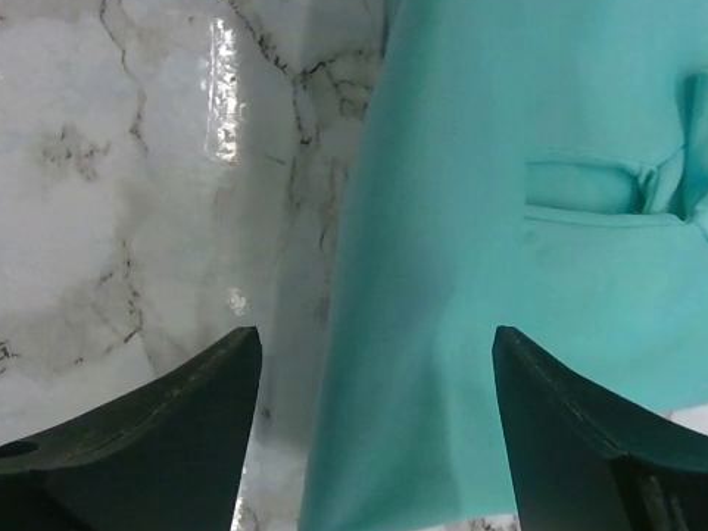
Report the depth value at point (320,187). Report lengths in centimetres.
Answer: 19.0 centimetres
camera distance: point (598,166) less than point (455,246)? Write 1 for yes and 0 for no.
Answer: 0
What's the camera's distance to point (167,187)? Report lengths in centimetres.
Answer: 17.5 centimetres
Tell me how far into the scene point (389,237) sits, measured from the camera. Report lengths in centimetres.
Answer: 15.5 centimetres
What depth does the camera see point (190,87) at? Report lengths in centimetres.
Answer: 17.5 centimetres
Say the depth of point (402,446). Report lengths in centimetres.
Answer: 16.2 centimetres
